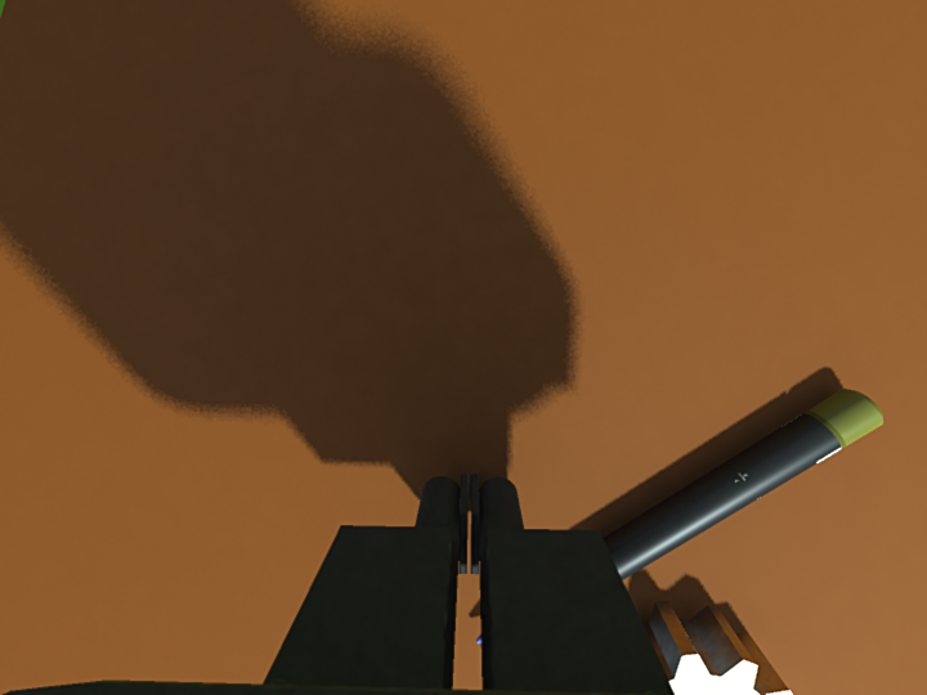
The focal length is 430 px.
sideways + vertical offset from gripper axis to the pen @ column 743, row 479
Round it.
About 6 cm right and 1 cm up.

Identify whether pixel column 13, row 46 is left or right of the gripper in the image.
Looks like left.

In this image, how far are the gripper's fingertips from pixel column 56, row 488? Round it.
That's about 11 cm.

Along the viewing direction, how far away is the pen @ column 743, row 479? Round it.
The camera is 9 cm from the pen @ column 743, row 479.

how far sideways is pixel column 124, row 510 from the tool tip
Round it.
Something like 9 cm left.

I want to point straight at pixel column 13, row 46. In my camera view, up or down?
Needs to go up.

